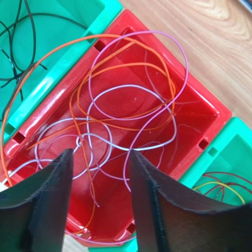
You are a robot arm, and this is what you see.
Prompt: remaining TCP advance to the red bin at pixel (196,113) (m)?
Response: around 0.060 m

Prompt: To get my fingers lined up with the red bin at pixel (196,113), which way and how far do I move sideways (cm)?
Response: 8.4 cm right

